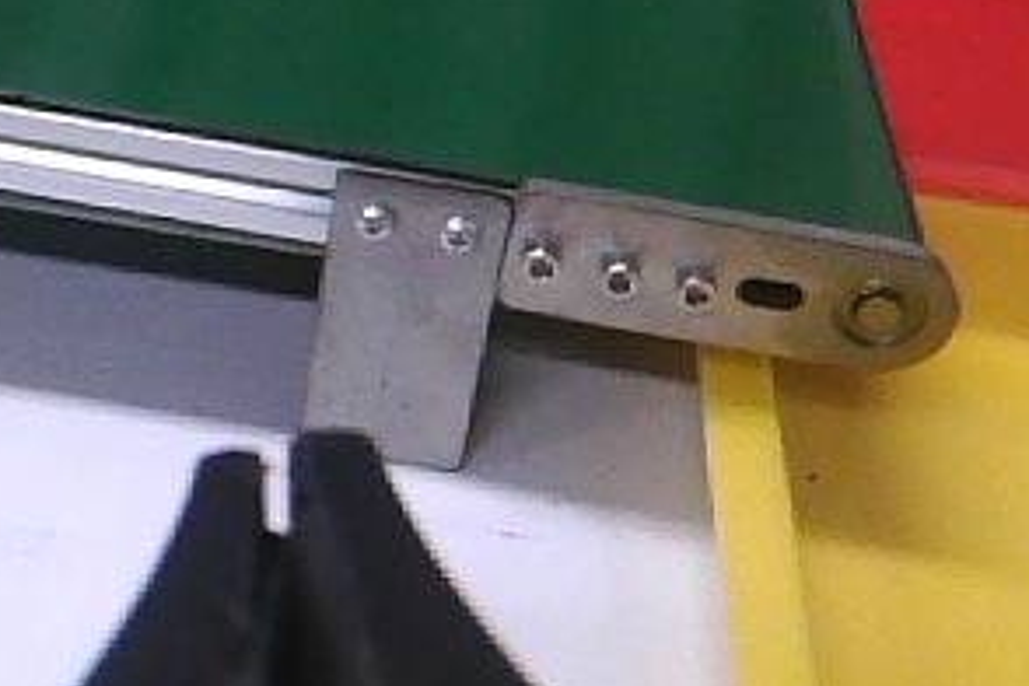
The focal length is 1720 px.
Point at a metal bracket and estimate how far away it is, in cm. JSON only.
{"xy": [414, 250], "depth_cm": 32.5}
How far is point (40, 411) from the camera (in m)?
0.36
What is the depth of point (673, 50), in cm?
36.6
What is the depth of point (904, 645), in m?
0.32
